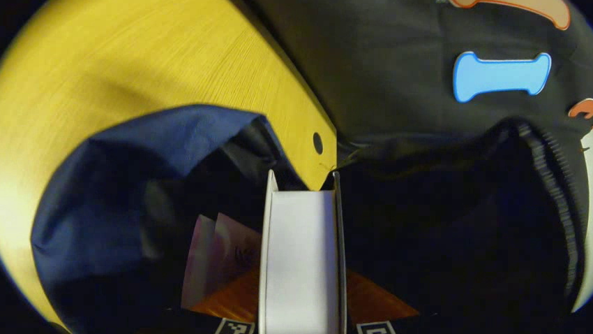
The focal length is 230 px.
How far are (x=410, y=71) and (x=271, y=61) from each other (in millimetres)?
265

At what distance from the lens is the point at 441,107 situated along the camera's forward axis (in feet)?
1.370

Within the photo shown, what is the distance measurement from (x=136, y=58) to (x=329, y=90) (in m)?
0.391

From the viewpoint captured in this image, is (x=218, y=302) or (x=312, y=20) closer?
(x=218, y=302)

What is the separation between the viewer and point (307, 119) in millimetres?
482

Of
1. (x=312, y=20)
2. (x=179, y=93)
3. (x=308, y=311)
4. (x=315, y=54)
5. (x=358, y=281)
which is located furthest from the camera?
(x=315, y=54)

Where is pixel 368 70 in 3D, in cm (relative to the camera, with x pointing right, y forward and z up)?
(13.7, 37.8, 21.1)

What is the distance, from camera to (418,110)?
45.2 centimetres

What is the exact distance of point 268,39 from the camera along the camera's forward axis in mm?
361

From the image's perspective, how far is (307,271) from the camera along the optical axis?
3.72 inches

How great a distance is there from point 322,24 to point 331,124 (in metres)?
0.350

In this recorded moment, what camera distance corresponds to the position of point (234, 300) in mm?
85

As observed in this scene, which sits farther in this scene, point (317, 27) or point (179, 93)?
point (317, 27)

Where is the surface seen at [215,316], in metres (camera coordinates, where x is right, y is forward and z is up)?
(-0.035, 0.069, -0.070)

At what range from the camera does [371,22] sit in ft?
0.887

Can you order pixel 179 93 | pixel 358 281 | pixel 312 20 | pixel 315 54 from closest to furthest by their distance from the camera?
pixel 358 281
pixel 179 93
pixel 312 20
pixel 315 54

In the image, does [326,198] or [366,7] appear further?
[366,7]

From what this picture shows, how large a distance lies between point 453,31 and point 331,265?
0.410 meters

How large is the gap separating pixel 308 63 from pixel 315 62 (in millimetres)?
17

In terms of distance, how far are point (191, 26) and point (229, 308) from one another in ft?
1.083

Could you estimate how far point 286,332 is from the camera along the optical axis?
0.243 ft

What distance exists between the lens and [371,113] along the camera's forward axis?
50.3 cm

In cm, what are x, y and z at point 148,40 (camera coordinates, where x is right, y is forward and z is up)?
(-16.1, 16.2, 15.3)
